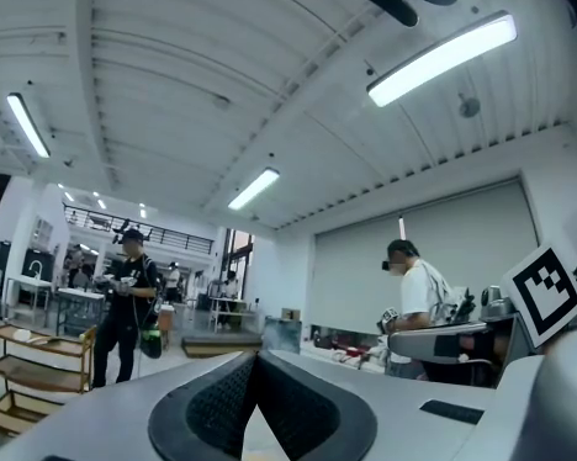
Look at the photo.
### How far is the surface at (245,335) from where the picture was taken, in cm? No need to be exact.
346

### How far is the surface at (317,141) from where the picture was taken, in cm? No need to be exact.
211

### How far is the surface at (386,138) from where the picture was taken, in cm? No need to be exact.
198

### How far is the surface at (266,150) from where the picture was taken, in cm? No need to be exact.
227

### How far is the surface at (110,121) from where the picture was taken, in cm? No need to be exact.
146

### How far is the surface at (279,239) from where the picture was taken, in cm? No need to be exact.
459

